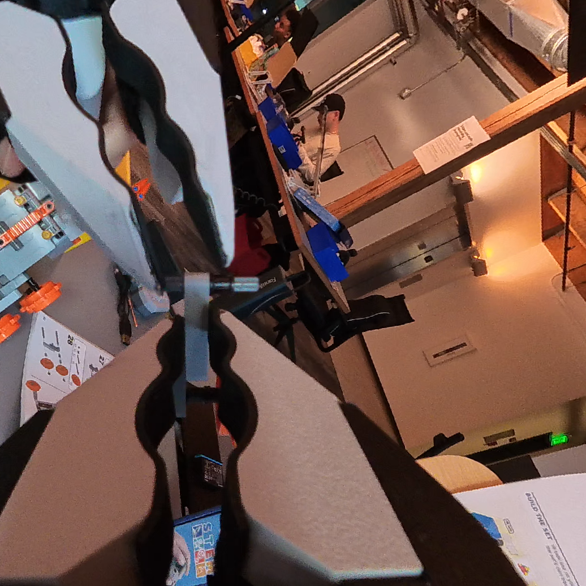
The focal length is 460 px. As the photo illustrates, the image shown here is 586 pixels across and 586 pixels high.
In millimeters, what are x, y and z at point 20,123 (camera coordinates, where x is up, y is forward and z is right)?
(49, 128, -81)

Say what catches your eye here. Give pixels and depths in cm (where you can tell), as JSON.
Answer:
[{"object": "flat grey plastic beam", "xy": [195, 337]}, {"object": "short grey pin", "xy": [233, 283], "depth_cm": 14.5}]

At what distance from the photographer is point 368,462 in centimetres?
8.2

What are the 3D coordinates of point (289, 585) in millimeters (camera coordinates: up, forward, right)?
(-44, 63, -1)

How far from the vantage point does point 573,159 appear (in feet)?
17.323

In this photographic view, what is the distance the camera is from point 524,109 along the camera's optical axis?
3626 mm

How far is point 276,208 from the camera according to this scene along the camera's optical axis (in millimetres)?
2650

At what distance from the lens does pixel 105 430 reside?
0.080 meters

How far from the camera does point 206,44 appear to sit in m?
0.163

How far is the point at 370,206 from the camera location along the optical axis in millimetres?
3859

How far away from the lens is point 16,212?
0.342 meters
